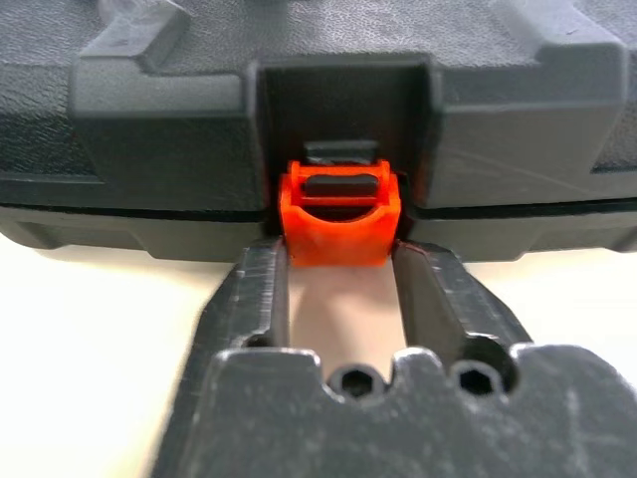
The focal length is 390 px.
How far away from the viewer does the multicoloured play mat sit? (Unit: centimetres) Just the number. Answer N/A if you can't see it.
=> N/A
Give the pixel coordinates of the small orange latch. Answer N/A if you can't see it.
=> x=340, y=224
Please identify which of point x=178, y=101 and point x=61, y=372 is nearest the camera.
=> point x=178, y=101
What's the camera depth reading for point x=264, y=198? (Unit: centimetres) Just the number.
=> 8.9
